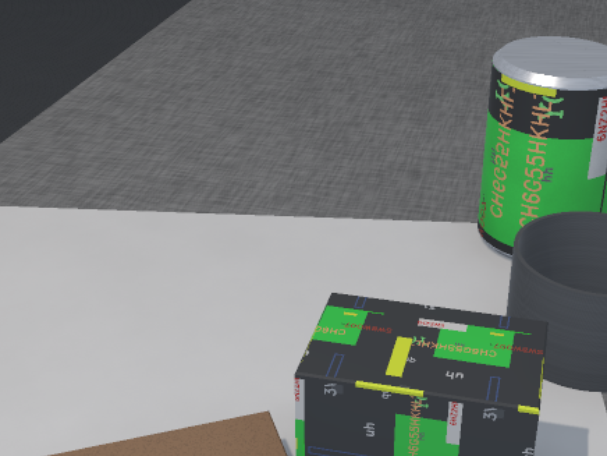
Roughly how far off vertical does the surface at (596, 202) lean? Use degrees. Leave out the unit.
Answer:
0
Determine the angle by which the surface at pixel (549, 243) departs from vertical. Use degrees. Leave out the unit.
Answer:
0
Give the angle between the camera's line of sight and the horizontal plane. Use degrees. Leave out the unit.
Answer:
29
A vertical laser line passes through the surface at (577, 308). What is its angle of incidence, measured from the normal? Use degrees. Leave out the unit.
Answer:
90
